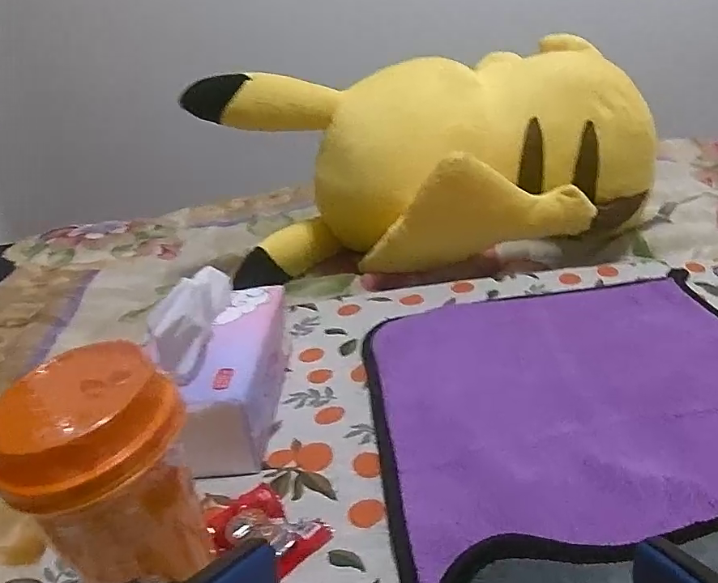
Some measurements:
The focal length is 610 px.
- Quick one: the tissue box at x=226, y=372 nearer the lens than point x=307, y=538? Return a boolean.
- False
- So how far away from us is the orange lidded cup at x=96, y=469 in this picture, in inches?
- Roughly 7.1 in.
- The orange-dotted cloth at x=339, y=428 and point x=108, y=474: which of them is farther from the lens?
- The orange-dotted cloth at x=339, y=428.
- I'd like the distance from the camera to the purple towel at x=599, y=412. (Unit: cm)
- Roughly 35.1 cm.
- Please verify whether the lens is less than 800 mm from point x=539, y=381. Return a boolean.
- True
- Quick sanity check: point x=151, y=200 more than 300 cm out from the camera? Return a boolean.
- False
